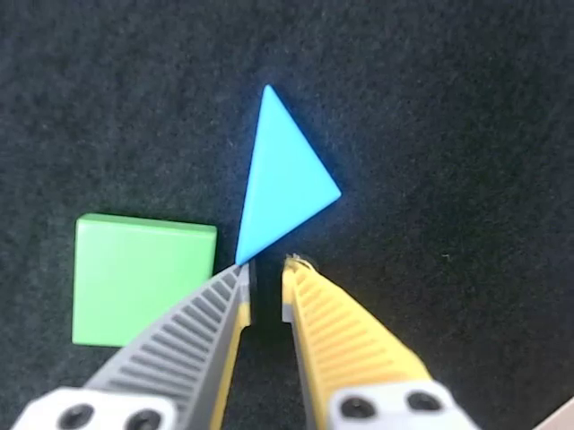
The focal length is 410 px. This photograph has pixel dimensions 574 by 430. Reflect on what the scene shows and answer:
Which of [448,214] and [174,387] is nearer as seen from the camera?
[174,387]

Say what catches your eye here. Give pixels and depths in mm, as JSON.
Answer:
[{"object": "green square", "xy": [138, 281], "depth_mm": 109}, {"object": "light blue triangle", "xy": [285, 183], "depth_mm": 106}]

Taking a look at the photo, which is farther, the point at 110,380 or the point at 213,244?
the point at 213,244

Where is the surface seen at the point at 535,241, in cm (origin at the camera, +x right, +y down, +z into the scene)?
(7.9, 1.0, 12.6)

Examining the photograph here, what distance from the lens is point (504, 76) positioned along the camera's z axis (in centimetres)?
11.3

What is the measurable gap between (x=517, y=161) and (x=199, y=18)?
0.318ft

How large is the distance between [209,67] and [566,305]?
0.437 feet

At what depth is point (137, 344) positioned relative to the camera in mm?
85

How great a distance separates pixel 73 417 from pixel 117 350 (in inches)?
2.26

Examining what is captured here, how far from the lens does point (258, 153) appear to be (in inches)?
4.13

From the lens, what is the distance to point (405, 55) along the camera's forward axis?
0.109m

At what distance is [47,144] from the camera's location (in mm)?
107

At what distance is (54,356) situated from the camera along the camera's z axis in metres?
0.121

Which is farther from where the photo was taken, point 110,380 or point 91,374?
point 91,374

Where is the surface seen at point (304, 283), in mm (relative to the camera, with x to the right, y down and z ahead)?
(7, 19, 107)

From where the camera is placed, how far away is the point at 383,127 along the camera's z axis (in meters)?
0.113

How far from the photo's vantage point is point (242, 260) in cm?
11.1

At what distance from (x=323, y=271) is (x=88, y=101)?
3.13 inches
